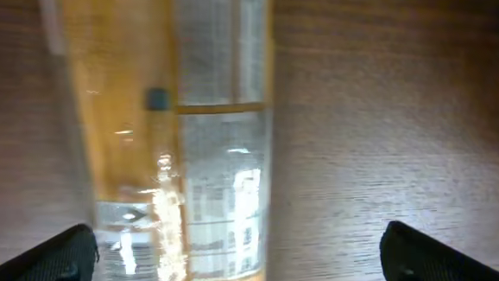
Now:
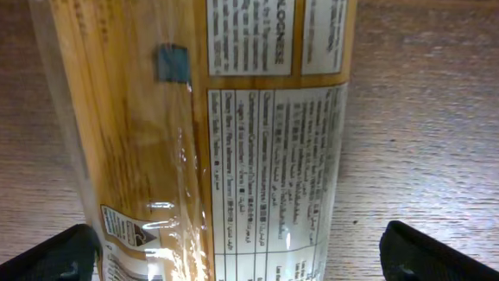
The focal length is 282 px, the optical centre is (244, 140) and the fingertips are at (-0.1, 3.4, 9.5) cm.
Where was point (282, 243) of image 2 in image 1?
[234, 215]
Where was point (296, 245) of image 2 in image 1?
[244, 216]
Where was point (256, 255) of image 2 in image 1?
[216, 224]
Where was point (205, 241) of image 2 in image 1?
[180, 214]
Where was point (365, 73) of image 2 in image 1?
[287, 98]
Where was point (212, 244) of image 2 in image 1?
[186, 216]
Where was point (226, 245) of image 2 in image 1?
[195, 217]
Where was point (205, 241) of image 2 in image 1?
[181, 214]
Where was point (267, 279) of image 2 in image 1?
[224, 242]
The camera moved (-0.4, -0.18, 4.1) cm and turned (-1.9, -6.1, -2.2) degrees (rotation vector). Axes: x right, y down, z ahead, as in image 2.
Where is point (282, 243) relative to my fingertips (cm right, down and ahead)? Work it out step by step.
Match in image 1: (234, 215)
Lens distortion: small
Without the rotation = (234, 215) rotated by (1.9, 6.1, 2.2) degrees = (261, 205)
Parallax in y = 205 - 243 = -38 px
Pixels from centre = 205 - 140 = 65 px
Depth = (focal length * move down - pixels from centre * move ahead) / parallax = (282 * (-0.18) - 65 * 4.1) / (-38) = (-50.76 - 266.5) / (-38) = -317.26 / (-38) = 8.3 cm
Right of the camera = (x - centre x) * depth / focal length = (282 - 244) * 8.3 / 282 = 1.1 cm
Down from the camera = (y - centre y) * depth / focal length = (243 - 140) * 8.3 / 282 = 3.0 cm
Offset = (right, down, depth) - fingertips = (1.1, 3.0, 8.3) - (-0.1, 3.4, 9.5) = (1.2, -0.4, -1.2) cm
Between the fingers? yes
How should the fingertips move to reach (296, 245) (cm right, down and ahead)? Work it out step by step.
Match in image 1: (244, 216)
Lens distortion: small
Without the rotation = (244, 216) rotated by (1.9, 6.1, 2.2) degrees = (271, 207)
Parallax in y = 207 - 245 = -38 px
Pixels from centre = 207 - 140 = 67 px
Depth = (focal length * move down - pixels from centre * move ahead) / parallax = (282 * (-0.18) - 67 * 4.1) / (-38) = (-50.76 - 274.7) / (-38) = -325.46 / (-38) = 8.6 cm
Right of the camera = (x - centre x) * depth / focal length = (296 - 244) * 8.6 / 282 = 1.6 cm
Down from the camera = (y - centre y) * depth / focal length = (245 - 140) * 8.6 / 282 = 3.2 cm
Offset = (right, down, depth) - fingertips = (1.6, 3.2, 8.6) - (-0.1, 3.4, 9.5) = (1.7, -0.2, -0.9) cm
Between the fingers? yes
